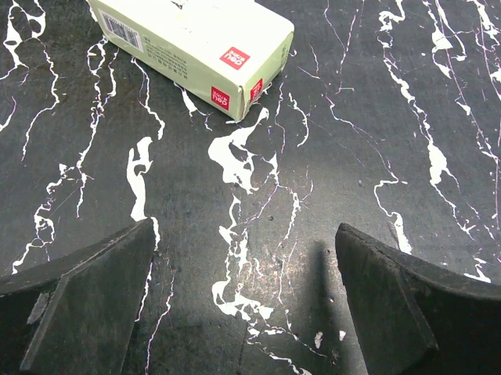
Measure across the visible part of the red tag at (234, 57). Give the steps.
Physical span ≈ 1.2 cm
Endpoints: (226, 52), (244, 64)
Apparent span = √((244 - 226)² + (64 - 52)²) = 22 px
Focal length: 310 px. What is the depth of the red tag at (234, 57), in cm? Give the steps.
Depth = focal length × physical span / apparent span = 310 × 1.2 / 22 = 16.9 cm
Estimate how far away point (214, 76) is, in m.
0.164
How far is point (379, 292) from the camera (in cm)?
9.8
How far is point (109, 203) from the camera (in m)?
0.163
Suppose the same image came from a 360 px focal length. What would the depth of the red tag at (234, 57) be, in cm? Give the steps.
Depth = focal length × physical span / apparent span = 360 × 1.2 / 22 = 19.6 cm
